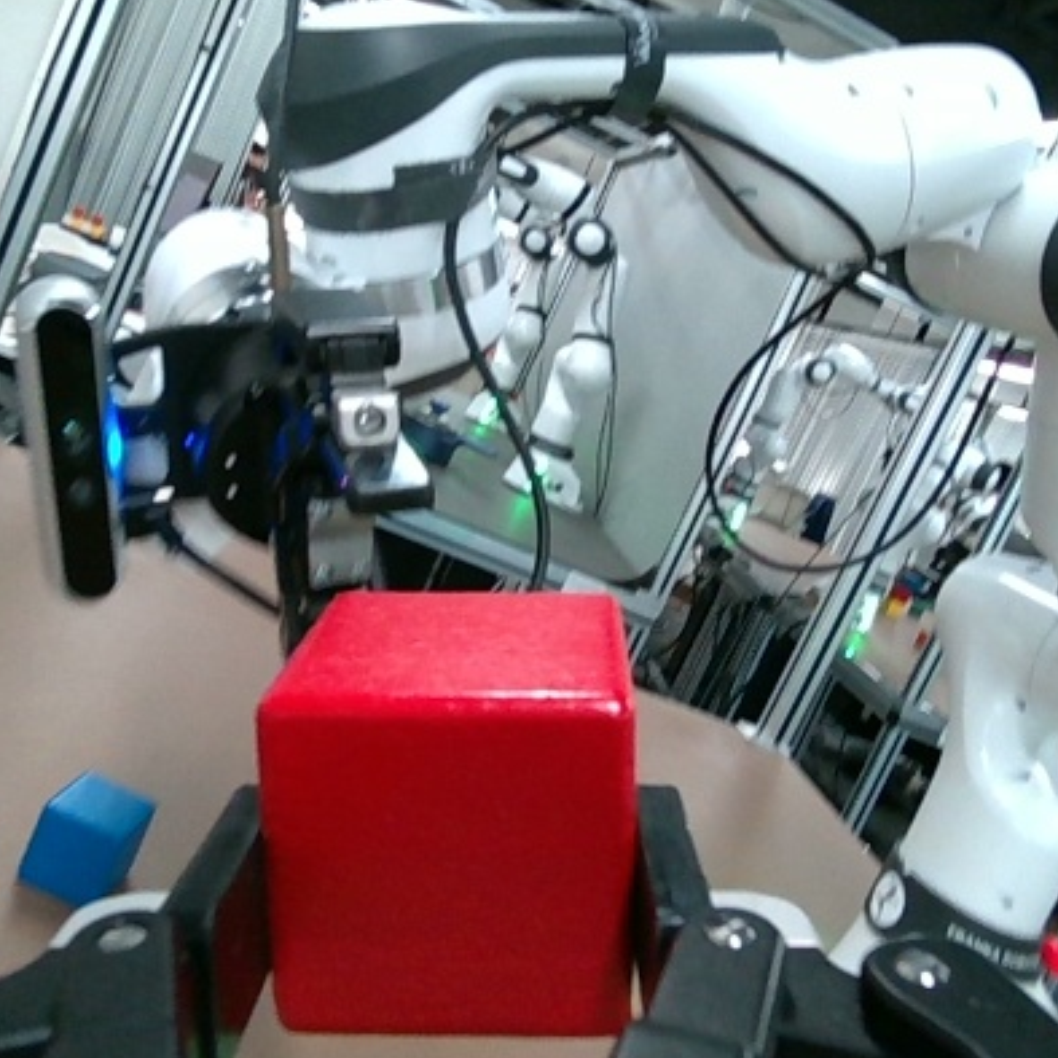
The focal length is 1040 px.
Give me the width of the blue block at (89, 831), please. Answer: In reality, the blue block at (89, 831) is 55 millimeters wide.
Estimate depth: the red block at (447, 731). Answer: The red block at (447, 731) appears at a camera distance of 138 millimeters.
What's the depth to the blue block at (89, 831)? Answer: Relative to the camera, the blue block at (89, 831) sits at a depth of 575 millimeters.
